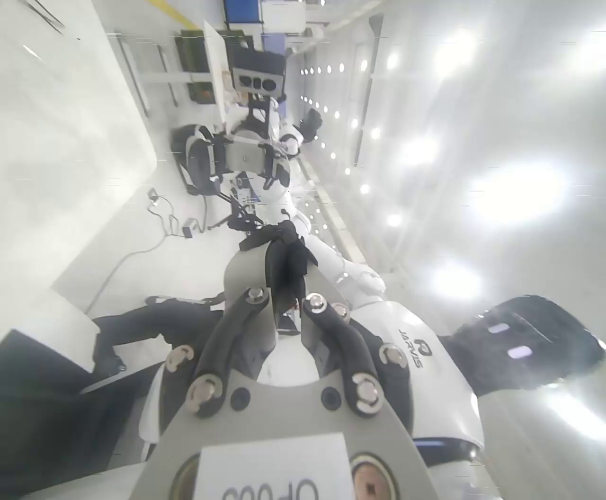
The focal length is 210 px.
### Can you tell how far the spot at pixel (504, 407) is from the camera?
Around 3008 mm.

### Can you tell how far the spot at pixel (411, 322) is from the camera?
Around 466 mm.

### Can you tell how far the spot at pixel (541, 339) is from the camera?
Around 393 mm.

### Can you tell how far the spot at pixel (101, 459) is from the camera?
Around 526 mm.

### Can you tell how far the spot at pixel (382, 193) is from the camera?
Around 5036 mm.

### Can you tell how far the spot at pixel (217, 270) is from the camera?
Around 3090 mm.

